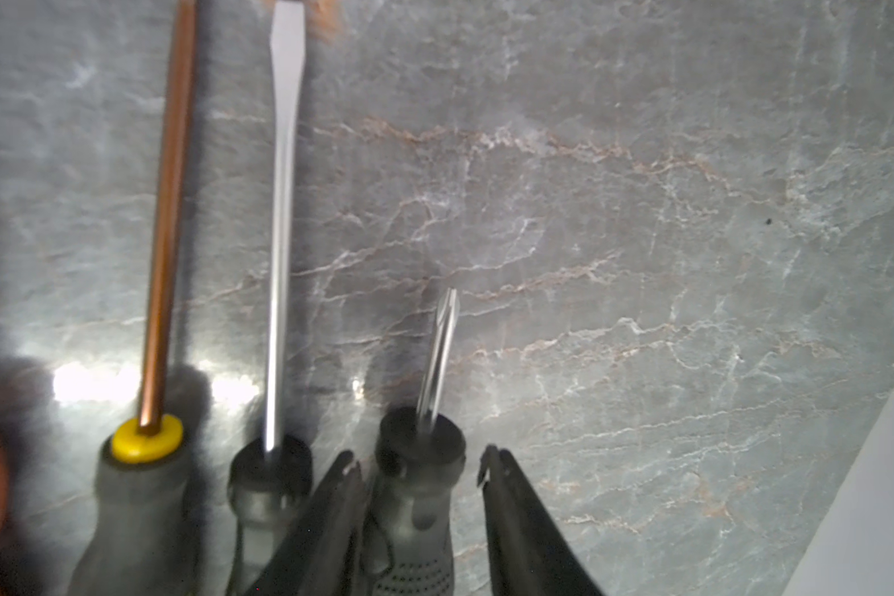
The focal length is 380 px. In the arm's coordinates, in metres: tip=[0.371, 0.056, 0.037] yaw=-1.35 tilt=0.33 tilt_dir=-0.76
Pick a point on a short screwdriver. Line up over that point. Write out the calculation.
Short screwdriver: pixel (413, 512)
Spot straight below the gripper: (420, 470)
Gap right in the picture ≈ -0.002 m
Gap up in the picture ≈ -0.010 m
Picture right, in the arm's axes = (cos(yaw), sin(yaw)) = (cos(-1.35), sin(-1.35)) = (0.219, -0.976)
Picture up, in the arm's axes = (-sin(yaw), cos(yaw)) = (0.976, 0.219)
Move = gap right × picture right + gap up × picture up = -0.002 × (0.219, -0.976) + (-0.010) × (0.976, 0.219) = (-0.010, 0.000) m
Goal = tip + move = (0.371, 0.056) + (-0.010, 0.000) = (0.361, 0.056) m
Length of the move = √((-0.010)² + 0.000²) = 0.010 m
Lined up to begin with (within 0.02 m)? 0.010 < 0.02, so yes
